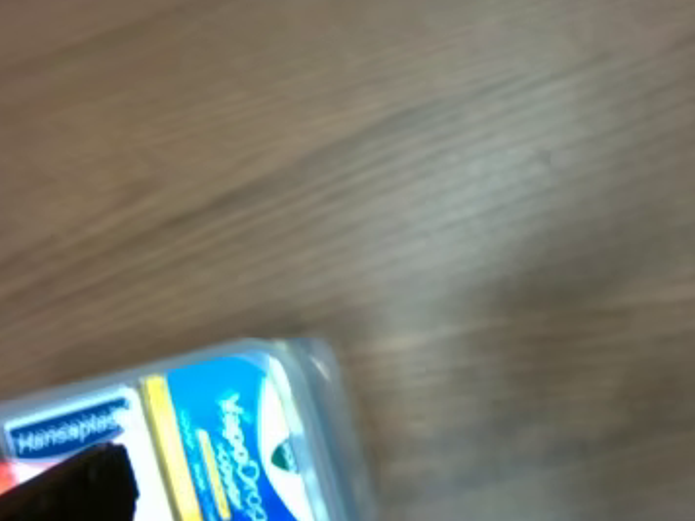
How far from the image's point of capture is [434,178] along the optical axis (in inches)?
13.24

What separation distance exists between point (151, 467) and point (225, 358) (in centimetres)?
6.7

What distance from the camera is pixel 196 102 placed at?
14.57 inches

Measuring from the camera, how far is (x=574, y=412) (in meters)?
0.321

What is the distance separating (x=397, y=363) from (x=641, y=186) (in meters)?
0.159

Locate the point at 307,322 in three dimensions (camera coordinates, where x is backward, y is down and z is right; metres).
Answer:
(-0.357, 0.034, -0.021)

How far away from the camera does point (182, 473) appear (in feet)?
1.111

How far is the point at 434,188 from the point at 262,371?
130mm

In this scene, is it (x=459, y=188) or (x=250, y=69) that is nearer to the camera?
(x=459, y=188)

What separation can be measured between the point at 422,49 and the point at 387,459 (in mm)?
223

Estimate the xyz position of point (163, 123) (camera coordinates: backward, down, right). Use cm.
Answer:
(-37.6, -7.9, -10.4)

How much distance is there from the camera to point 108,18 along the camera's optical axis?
0.383 m

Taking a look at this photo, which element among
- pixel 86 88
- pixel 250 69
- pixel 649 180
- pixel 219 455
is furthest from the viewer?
pixel 86 88

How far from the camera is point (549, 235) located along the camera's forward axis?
321 millimetres

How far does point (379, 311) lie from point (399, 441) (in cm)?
7.2

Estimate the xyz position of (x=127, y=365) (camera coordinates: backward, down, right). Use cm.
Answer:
(-38.6, 6.1, -12.6)

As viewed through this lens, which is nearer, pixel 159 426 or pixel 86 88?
pixel 159 426

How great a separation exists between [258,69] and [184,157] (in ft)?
0.216

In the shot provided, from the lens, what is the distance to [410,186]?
13.37 inches

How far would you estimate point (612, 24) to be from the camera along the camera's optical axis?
0.310 meters

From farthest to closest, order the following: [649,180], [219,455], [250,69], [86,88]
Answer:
1. [86,88]
2. [250,69]
3. [219,455]
4. [649,180]

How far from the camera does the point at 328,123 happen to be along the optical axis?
351 mm
